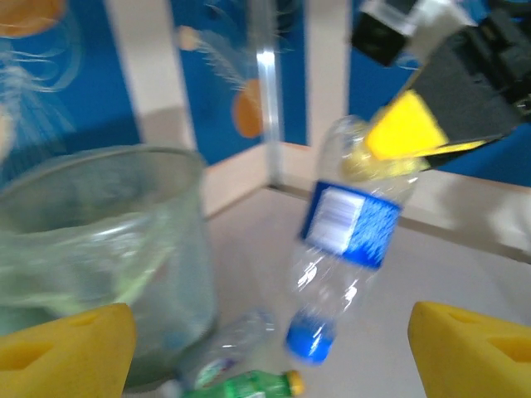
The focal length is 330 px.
Q: What does the blue label measure across?
A: approximately 5.1 cm
Q: Checking: how far is the blue label seen at (349, 223) from the green bottle seen at (251, 385)?
A: approximately 30.3 cm
